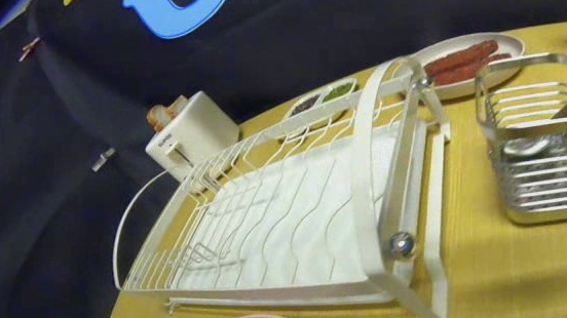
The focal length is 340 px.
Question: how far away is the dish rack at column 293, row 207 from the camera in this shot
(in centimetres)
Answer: 40.6cm

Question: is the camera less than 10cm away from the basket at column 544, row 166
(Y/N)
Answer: N

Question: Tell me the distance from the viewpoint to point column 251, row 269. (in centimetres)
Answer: 36.9cm

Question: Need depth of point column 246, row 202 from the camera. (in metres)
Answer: 0.499m

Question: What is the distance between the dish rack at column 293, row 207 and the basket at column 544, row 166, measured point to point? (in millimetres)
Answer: 293mm

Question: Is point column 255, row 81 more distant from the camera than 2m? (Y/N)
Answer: N

